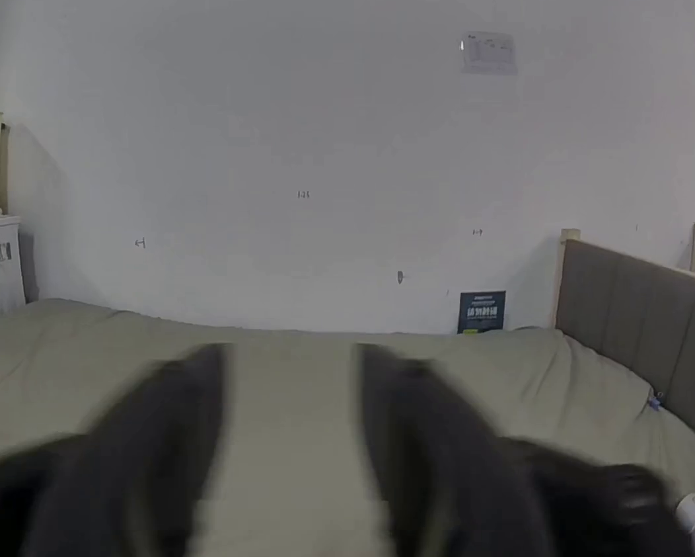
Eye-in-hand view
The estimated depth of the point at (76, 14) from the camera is 1.06m.
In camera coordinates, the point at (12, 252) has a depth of 1.17m.
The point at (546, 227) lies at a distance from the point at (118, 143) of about 1.68m.
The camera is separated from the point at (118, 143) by 1.21m.
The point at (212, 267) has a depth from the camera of 1.33m.
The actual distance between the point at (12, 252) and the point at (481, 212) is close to 1.89m.
